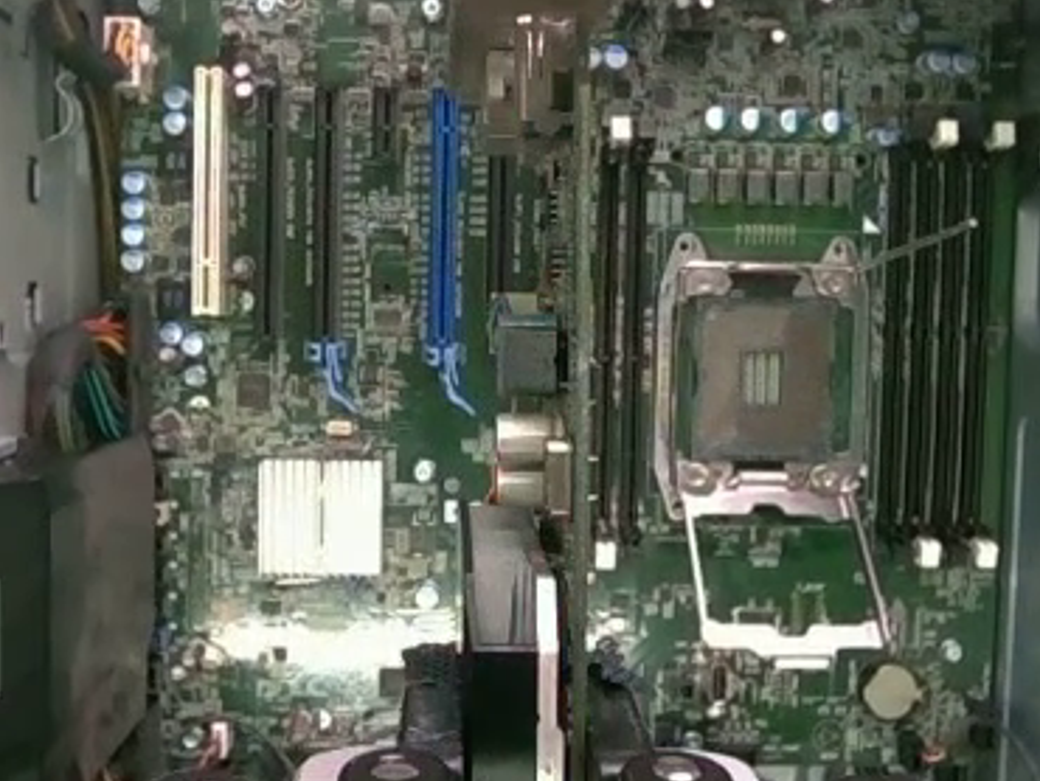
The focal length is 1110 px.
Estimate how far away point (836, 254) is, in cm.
39.8
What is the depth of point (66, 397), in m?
0.33
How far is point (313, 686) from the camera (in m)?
0.40
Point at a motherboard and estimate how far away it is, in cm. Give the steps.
Position in the image: (788, 198)
Edges: (150, 361), (1004, 361)
Apparent span = 1004 - 150 = 854 px
Actual span ≈ 30.7 cm
Distance from the camera = focal length × actual span / apparent span = 1110 × 30.7 / 854 = 39.9 cm
